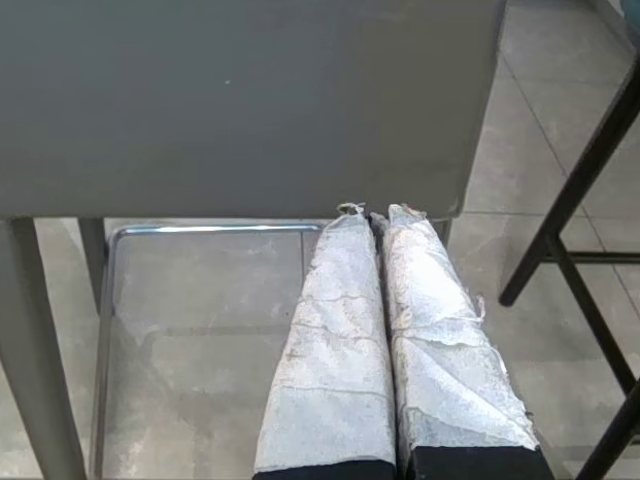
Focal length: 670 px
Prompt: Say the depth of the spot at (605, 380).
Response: 1056mm.

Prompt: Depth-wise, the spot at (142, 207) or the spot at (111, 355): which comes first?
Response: The spot at (142, 207).

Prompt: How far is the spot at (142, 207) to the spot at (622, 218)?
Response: 1169mm.

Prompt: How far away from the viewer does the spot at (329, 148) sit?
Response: 454mm.

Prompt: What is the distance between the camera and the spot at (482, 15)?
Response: 402mm.

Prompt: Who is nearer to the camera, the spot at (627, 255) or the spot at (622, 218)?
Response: The spot at (627, 255).

